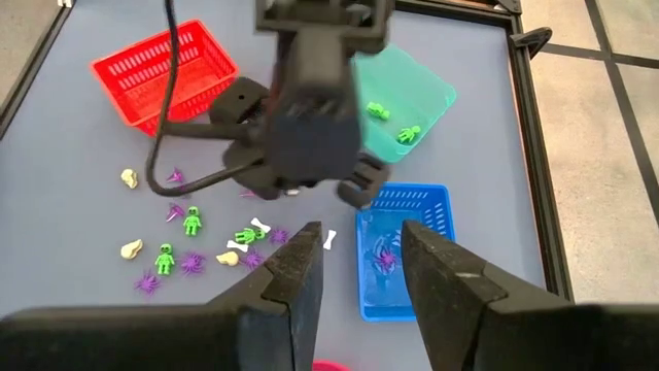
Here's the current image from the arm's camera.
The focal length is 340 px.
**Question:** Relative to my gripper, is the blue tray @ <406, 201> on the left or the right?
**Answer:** For alignment with the blue tray @ <406, 201>, the direction of travel is right.

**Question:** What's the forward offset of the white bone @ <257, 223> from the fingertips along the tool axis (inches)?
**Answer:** Measured along the approach axis, the fingertips are short of the white bone @ <257, 223> by 11.0 inches.

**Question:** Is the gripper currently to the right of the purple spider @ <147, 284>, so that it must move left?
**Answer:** Yep

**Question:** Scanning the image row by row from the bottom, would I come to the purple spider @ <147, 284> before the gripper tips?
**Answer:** Yep.

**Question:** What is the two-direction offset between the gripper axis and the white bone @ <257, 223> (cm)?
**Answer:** Aligning the claw with the white bone @ <257, 223> in the gripper's own frame takes 9.8 centimetres left and 13.7 centimetres down.

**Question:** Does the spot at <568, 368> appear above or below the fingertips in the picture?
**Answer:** The spot at <568, 368> appears below the fingertips in the picture.

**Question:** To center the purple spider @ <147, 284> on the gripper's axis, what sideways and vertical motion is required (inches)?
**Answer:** The in-plane displacement from the gripper axis to the purple spider @ <147, 284> amounts to 8.5 inches left and 7.2 inches down.

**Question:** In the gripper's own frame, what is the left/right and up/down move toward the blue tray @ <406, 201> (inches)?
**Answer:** The sideways and vertical offset from the gripper's axis to the blue tray @ <406, 201> is 3.5 inches right and 4.6 inches down.

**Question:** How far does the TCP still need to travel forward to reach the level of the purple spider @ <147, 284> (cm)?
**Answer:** Along the tool axis, the purple spider @ <147, 284> sits beyond the tool tip by 21.7 centimetres.

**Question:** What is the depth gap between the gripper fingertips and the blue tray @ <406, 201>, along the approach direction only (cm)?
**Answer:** Along where the gripper points, the separation between its tips and the blue tray @ <406, 201> is 29.8 centimetres.

